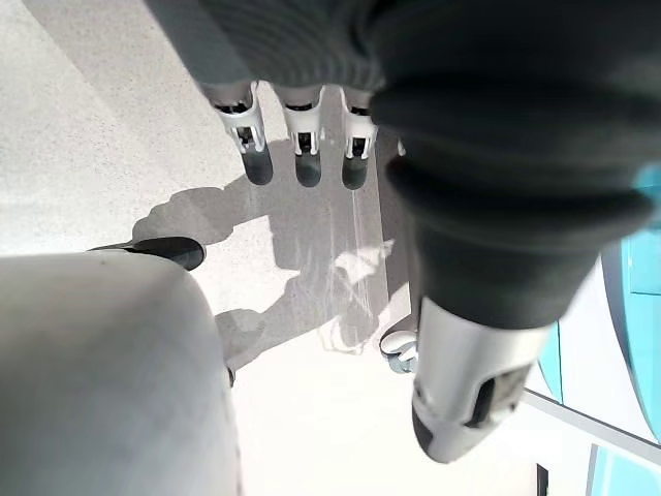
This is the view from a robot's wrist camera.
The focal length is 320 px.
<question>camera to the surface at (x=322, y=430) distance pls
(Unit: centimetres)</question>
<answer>Roughly 71.4 cm.</answer>
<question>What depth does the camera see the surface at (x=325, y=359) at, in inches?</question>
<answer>27.9 in.</answer>
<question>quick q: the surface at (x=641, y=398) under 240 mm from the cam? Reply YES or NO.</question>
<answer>NO.</answer>
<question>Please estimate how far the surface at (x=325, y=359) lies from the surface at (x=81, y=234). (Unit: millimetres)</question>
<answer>My estimate is 503 mm.</answer>
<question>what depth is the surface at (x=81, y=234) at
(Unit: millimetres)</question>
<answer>Somewhere near 508 mm.</answer>
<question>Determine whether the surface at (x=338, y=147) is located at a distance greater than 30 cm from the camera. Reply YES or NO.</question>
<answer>YES.</answer>
